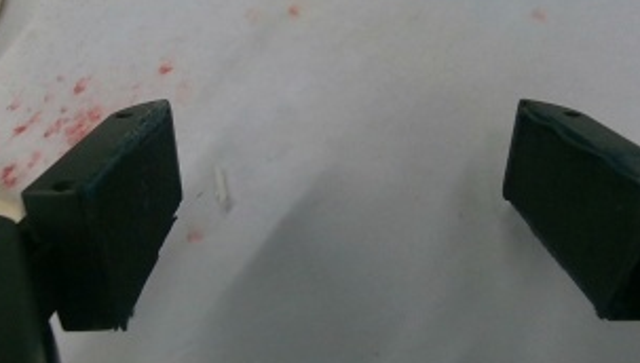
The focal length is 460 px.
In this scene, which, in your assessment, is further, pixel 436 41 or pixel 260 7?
pixel 260 7

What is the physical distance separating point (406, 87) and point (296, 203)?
43mm

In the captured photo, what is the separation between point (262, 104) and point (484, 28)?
2.59 inches

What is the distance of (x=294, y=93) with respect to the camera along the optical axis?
0.433 ft

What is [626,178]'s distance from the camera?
0.068 metres

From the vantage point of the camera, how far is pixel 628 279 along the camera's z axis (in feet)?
0.231

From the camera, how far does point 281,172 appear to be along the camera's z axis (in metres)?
0.124

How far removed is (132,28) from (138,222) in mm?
101

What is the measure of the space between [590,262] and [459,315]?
3.3 centimetres

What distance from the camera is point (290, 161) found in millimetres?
125

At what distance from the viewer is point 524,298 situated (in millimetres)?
99

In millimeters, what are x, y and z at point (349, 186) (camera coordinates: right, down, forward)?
(8, 1, 118)

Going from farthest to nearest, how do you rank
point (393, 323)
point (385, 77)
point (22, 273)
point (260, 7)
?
point (260, 7), point (385, 77), point (393, 323), point (22, 273)

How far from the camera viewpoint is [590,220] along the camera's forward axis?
7.6cm

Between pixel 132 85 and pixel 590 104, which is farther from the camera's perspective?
pixel 132 85

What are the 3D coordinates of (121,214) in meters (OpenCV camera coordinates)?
(-0.034, 0.006, 0.079)

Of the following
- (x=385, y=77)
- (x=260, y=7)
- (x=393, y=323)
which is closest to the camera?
(x=393, y=323)

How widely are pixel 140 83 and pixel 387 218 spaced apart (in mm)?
93

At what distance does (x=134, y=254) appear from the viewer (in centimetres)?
8.3

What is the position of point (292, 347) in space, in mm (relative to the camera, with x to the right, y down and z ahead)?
(-6, 38, 108)

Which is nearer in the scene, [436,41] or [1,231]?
[1,231]

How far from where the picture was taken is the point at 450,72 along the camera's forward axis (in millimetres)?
122

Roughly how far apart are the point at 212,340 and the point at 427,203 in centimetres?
6.2
